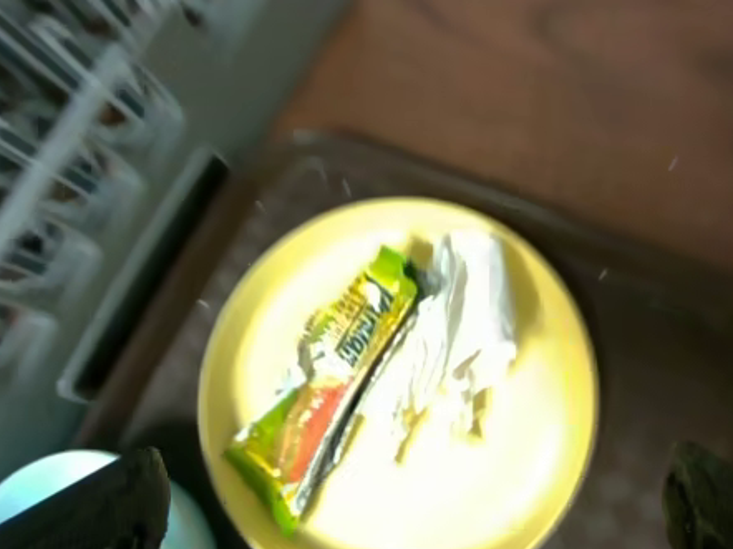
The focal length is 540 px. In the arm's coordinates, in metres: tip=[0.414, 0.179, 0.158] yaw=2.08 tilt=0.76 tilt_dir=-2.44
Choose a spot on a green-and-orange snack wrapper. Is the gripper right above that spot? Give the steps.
Green-and-orange snack wrapper: pixel (327, 374)
Going straight down, the gripper lands at: (468, 480)
Offset right in the picture ≈ -0.063 m
Offset up in the picture ≈ 0.048 m
Picture right, in the arm's axes = (cos(yaw), sin(yaw)) = (cos(2.08), sin(2.08)) = (-0.487, 0.873)
Picture up, in the arm's axes = (-sin(yaw), cos(yaw)) = (-0.873, -0.487)
Move = offset right · picture right + offset up · picture up = -0.063 · (-0.487, 0.873) + 0.048 · (-0.873, -0.487) = (-0.011, -0.078) m
New position = tip + move = (0.414, 0.179) + (-0.011, -0.078) = (0.403, 0.101) m
Distance to move = √((-0.011)² + (-0.078)²) = 0.079 m
Lined up (within 0.02 m)? 0.079 ≥ 0.02, so no
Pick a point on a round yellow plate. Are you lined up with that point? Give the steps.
Round yellow plate: pixel (427, 496)
Going straight down, the gripper lands at: (468, 480)
Offset right in the picture ≈ -0.019 m
Offset up in the picture ≈ -0.008 m
Picture right, in the arm's axes = (cos(yaw), sin(yaw)) = (cos(2.08), sin(2.08)) = (-0.487, 0.873)
Picture up, in the arm's axes = (-sin(yaw), cos(yaw)) = (-0.873, -0.487)
Move = offset right · picture right + offset up · picture up = -0.019 · (-0.487, 0.873) + (-0.008) · (-0.873, -0.487) = (0.016, -0.013) m
New position = tip + move = (0.414, 0.179) + (0.016, -0.013) = (0.430, 0.166) m
Distance to move = √(0.016² + (-0.013)²) = 0.021 m
Lined up (within 0.02 m)? 0.021 ≥ 0.02, so no
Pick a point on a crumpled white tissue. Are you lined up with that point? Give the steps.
Crumpled white tissue: pixel (458, 332)
Going straight down, the gripper lands at: (468, 480)
Offset right in the picture ≈ 0.000 m
Offset up in the picture ≈ 0.062 m
Picture right, in the arm's axes = (cos(yaw), sin(yaw)) = (cos(2.08), sin(2.08)) = (-0.487, 0.873)
Picture up, in the arm's axes = (-sin(yaw), cos(yaw)) = (-0.873, -0.487)
Move = offset right · picture right + offset up · picture up = 0.000 · (-0.487, 0.873) + 0.062 · (-0.873, -0.487) = (-0.054, -0.030) m
New position = tip + move = (0.414, 0.179) + (-0.054, -0.030) = (0.360, 0.149) m
Distance to move = √((-0.054)² + (-0.030)²) = 0.062 m
Lined up (within 0.02 m)? 0.062 ≥ 0.02, so no
